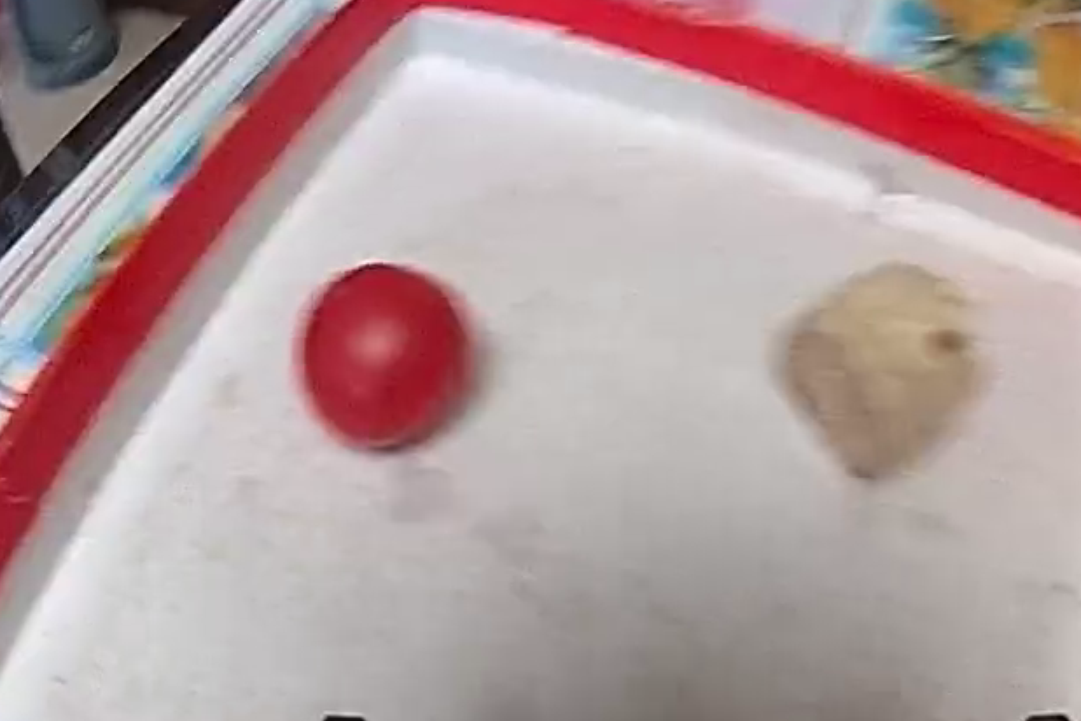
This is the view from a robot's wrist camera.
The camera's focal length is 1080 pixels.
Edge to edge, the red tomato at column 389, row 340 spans 3.0 cm.
